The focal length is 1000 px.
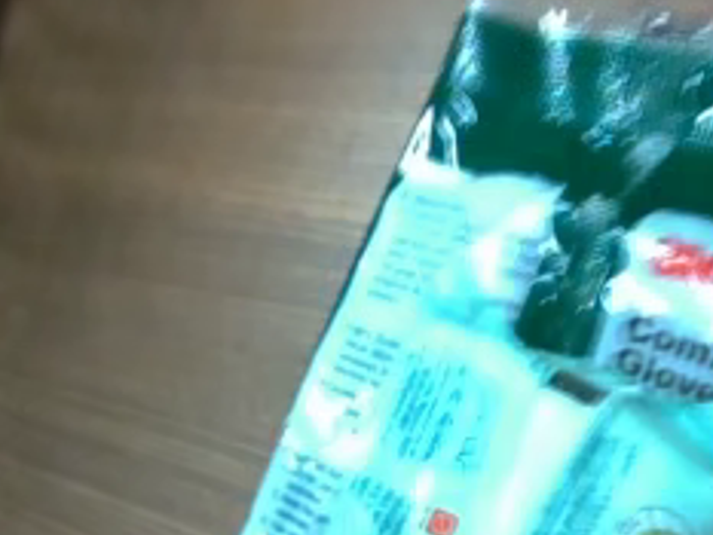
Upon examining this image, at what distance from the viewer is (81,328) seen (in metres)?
0.332

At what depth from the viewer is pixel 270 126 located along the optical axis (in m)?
0.304

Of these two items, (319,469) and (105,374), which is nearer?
(319,469)

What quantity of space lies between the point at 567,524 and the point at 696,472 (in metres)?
0.023

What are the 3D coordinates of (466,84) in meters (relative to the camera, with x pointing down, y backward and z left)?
(-0.045, -0.252, -0.028)

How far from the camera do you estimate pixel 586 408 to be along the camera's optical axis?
168 millimetres

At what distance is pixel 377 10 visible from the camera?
28.9cm

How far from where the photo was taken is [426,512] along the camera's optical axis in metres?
0.183

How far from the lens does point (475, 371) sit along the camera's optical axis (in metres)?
0.187

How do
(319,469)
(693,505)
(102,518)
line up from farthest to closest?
(102,518) → (319,469) → (693,505)

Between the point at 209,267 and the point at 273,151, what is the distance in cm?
4.0

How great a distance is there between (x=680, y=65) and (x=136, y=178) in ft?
0.614

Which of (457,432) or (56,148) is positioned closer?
(457,432)

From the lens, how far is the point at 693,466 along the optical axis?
0.159 metres

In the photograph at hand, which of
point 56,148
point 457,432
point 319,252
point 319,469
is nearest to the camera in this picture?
point 457,432

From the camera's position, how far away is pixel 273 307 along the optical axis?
27.9cm

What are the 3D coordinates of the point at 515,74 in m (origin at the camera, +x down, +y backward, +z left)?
(-0.046, -0.245, -0.039)

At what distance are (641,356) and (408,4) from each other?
0.135m

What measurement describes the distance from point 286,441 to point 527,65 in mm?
109

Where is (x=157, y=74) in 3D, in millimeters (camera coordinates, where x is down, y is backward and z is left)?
(-65, -349, 67)

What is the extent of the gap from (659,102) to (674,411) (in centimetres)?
7.5

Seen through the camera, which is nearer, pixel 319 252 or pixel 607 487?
pixel 607 487

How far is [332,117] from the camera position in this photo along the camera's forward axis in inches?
11.33
